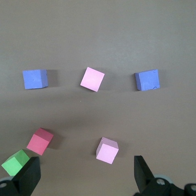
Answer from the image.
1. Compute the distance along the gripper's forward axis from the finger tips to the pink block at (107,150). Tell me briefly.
About 36.6 cm.
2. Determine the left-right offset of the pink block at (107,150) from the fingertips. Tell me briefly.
Looks like 4.7 cm right.
